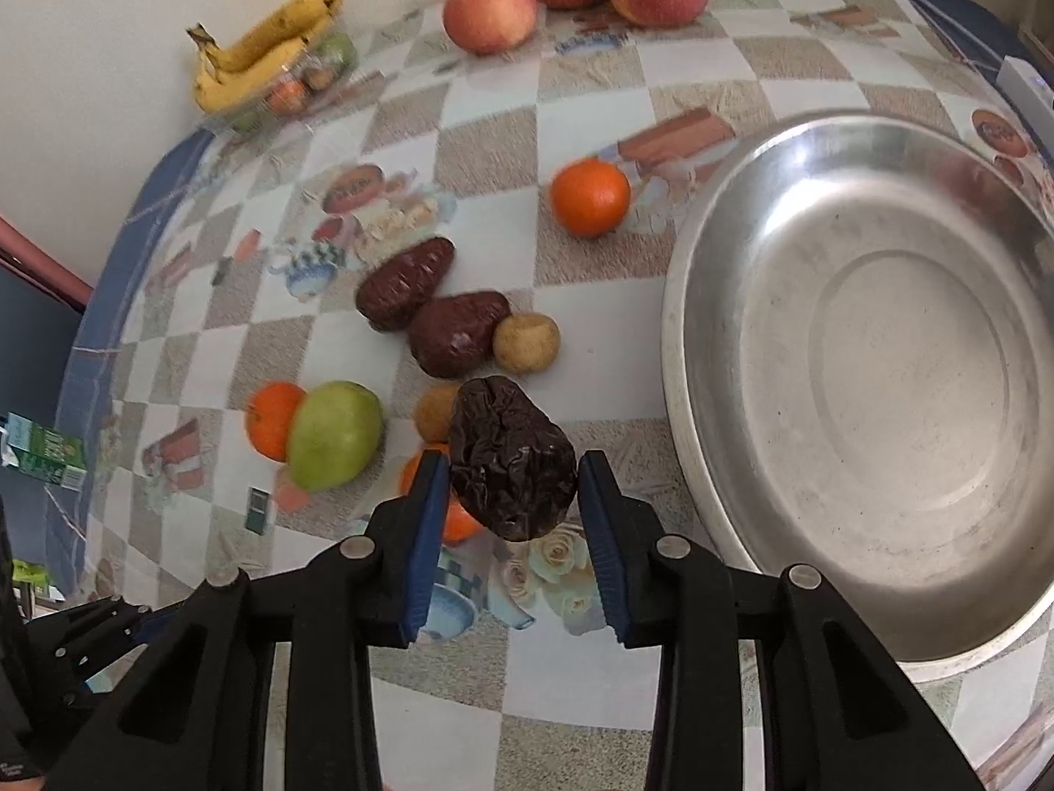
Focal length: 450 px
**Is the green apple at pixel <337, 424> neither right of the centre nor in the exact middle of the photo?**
Yes

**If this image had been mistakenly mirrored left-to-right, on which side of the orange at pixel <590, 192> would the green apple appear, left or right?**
Right

